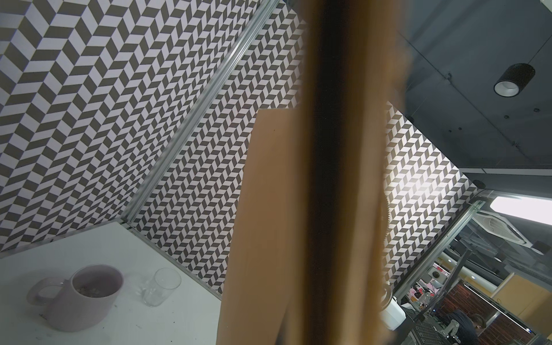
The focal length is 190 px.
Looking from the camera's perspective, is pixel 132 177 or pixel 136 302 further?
pixel 132 177

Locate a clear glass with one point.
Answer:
[161,287]

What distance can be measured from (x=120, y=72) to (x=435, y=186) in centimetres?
97.9

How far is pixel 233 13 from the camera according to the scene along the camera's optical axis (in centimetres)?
56.4

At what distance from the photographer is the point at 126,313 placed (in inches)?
19.35

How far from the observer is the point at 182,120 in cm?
66.5

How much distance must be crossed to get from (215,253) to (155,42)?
2.090 feet

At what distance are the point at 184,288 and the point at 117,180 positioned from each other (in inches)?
15.27

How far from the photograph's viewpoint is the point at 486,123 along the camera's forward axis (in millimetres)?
2363

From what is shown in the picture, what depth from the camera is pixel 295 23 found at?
0.668 meters

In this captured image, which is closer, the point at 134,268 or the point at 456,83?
the point at 134,268

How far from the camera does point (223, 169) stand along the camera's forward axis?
0.720 meters

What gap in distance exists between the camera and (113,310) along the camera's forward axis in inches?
18.84

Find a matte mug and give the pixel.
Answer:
(86, 295)

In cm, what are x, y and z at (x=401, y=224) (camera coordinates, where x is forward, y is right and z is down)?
(74.0, 41.4, 13.8)

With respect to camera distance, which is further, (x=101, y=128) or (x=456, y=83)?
(x=456, y=83)

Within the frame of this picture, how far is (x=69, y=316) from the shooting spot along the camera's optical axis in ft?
1.282

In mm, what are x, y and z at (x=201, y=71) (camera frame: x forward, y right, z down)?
(594, -281, -330)

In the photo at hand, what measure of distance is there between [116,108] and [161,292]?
45.5cm
